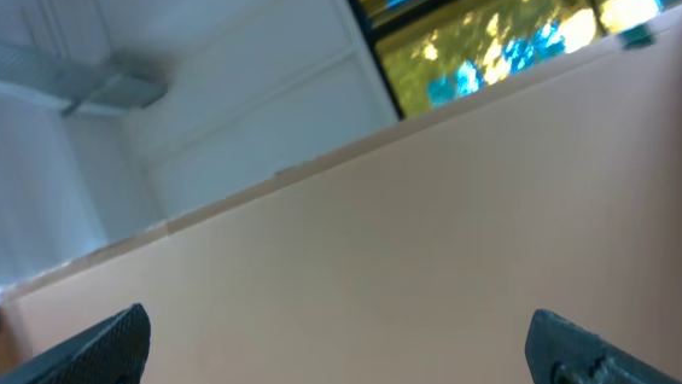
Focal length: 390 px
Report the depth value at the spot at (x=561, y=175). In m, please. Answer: Approximately 0.715 meters.
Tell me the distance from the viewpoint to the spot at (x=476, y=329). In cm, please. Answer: I'd estimate 74.0 centimeters.
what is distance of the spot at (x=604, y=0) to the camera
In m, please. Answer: 2.169 meters.
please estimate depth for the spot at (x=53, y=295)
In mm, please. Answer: 918 millimeters.
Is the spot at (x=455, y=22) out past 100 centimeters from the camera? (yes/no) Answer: yes
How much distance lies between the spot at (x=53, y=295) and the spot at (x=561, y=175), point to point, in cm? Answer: Somewhere around 113.7 centimeters.
